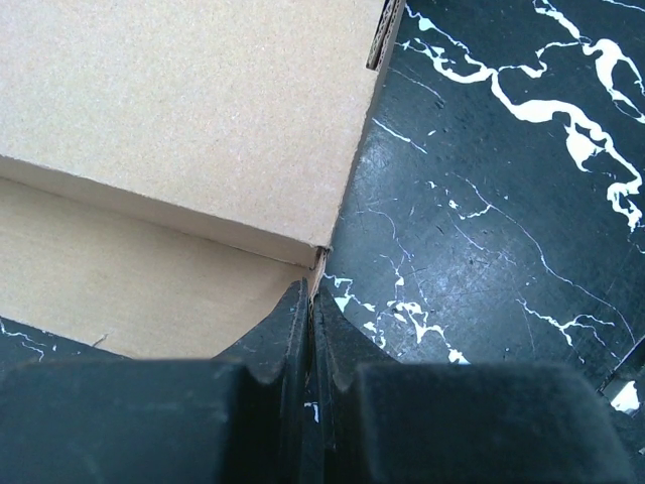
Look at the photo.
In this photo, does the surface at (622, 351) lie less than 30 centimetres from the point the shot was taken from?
Yes.
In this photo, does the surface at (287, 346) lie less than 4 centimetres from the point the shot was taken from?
No.
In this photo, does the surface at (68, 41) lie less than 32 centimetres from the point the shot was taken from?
Yes.
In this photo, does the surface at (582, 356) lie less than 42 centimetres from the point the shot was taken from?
Yes.
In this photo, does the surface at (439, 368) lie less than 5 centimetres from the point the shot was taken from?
Yes.
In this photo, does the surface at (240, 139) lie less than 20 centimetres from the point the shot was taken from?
Yes.
